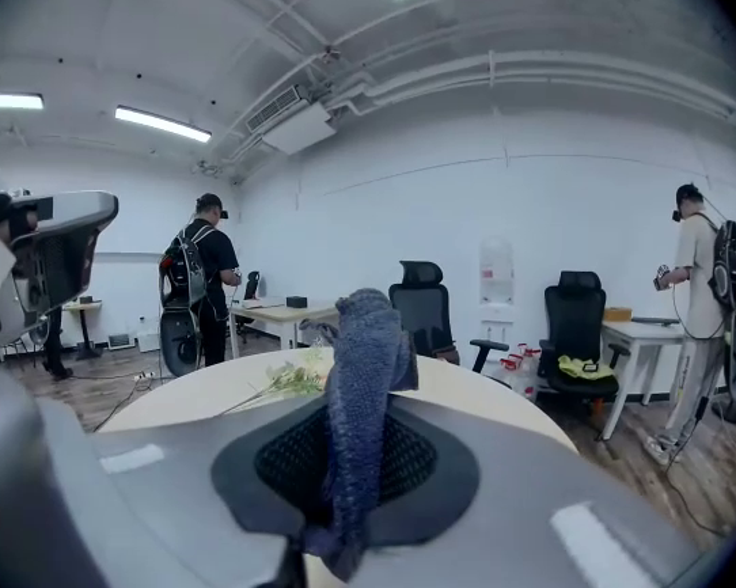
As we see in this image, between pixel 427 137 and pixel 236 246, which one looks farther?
pixel 236 246

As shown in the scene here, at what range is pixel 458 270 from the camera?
5.919 feet

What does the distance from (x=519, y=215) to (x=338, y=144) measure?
2.28m

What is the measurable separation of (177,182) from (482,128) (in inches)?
173.82

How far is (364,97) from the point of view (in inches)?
63.29

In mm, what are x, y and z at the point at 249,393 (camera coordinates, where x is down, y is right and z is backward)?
(273, -317, -473)

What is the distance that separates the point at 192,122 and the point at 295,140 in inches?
61.41

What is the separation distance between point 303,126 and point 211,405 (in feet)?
8.95

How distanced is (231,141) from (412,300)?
353.3 cm

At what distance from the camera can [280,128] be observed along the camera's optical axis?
188.1 centimetres

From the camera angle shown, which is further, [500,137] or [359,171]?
[359,171]

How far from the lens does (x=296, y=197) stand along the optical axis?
8.922ft

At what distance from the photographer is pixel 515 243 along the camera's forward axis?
153.6 centimetres

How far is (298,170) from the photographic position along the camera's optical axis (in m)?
2.68

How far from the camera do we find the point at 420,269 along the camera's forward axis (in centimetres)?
129.1

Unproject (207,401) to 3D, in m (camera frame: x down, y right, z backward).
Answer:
(0.279, -0.402, -0.399)

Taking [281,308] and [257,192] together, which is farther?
[257,192]

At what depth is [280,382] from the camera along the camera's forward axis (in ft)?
1.60

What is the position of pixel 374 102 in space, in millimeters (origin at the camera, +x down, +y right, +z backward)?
(-1837, 95, -1528)

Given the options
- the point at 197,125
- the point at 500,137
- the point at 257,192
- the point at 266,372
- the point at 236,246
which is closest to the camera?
the point at 266,372

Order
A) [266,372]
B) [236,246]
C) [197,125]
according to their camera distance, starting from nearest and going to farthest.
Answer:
[266,372]
[197,125]
[236,246]

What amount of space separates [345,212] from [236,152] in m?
2.15

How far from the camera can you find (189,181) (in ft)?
8.27
